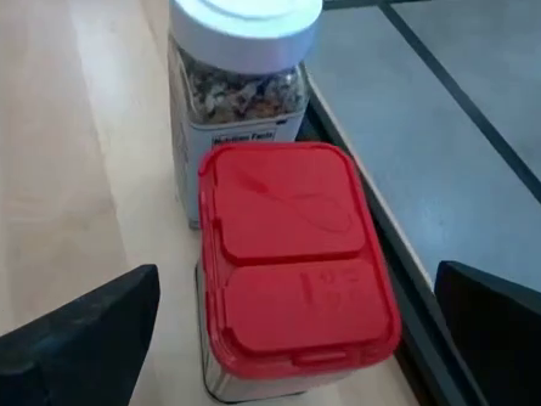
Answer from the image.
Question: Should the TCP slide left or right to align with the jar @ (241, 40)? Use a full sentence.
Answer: With respect to the fingers, the jar @ (241, 40) is located on the left.

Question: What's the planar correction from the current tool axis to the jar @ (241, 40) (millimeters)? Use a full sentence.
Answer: The in-plane displacement from the gripper axis to the jar @ (241, 40) amounts to 15 mm left and 63 mm up.

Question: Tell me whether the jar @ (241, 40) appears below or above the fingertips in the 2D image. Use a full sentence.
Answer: The jar @ (241, 40) appears above the fingertips in the 2D image.

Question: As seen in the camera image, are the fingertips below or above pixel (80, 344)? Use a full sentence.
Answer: The fingertips appear above pixel (80, 344) in the camera image.

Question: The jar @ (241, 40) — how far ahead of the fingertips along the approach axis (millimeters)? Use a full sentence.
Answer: The fingertips would draw even with the jar @ (241, 40) after a forward move of 19 mm.

